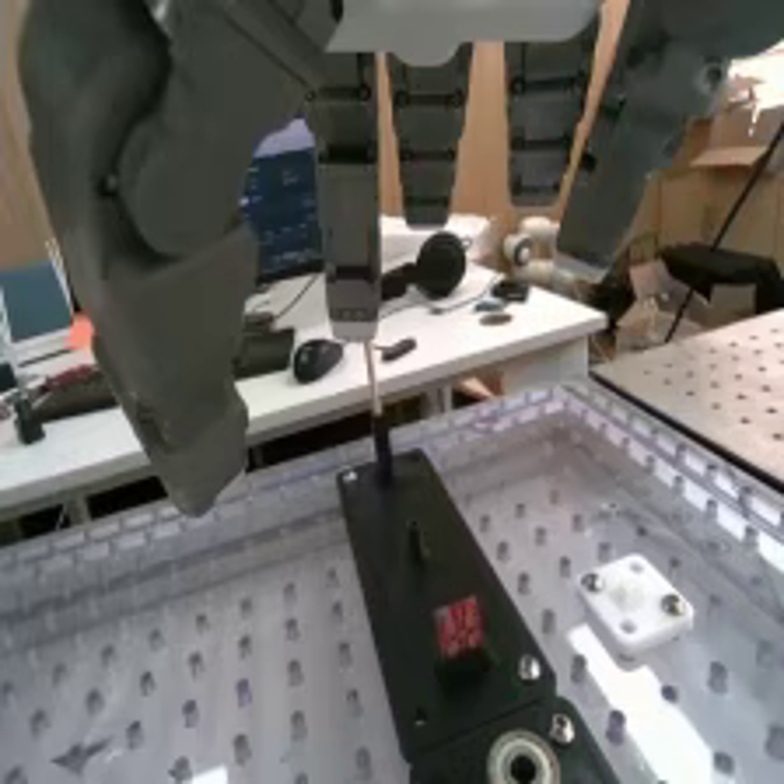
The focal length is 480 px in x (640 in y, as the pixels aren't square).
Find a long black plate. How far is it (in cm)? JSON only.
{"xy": [439, 579], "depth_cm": 26.1}
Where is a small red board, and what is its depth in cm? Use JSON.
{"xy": [460, 624], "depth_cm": 21.3}
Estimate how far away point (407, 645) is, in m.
0.228
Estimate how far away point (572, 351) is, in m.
0.799
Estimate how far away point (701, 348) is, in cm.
47.3
